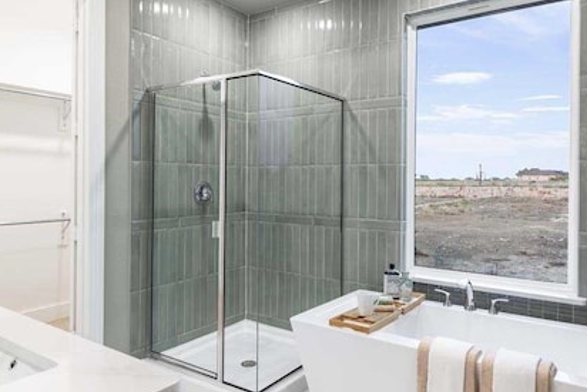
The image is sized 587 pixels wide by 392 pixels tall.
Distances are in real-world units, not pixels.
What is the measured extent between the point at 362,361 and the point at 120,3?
2.47 metres

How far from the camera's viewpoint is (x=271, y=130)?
8.94ft

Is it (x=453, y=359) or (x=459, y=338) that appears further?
(x=459, y=338)

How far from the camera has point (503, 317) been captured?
2342 millimetres

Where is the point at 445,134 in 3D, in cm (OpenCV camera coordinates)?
(97, -39, 281)

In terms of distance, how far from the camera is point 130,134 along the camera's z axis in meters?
2.89

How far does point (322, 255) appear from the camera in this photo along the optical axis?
3163mm

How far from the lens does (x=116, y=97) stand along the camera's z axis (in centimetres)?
279

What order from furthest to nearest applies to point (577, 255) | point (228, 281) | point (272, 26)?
point (272, 26), point (228, 281), point (577, 255)

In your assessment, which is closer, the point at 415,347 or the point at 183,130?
the point at 415,347

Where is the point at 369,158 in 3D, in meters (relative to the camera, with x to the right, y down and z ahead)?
(0.52, -0.25, 3.01)

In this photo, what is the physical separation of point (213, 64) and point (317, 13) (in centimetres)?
86

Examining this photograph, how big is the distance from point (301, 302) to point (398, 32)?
1.90 metres

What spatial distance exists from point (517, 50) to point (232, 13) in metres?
2.10

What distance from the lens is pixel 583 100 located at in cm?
223

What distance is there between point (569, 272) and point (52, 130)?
13.2 feet

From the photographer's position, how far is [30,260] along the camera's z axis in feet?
12.7

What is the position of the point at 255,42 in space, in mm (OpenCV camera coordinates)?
(-299, -1237, 3574)

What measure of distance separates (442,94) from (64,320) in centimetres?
364

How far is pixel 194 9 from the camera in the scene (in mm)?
3192

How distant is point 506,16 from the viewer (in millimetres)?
2559

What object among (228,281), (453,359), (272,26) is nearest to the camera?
(453,359)
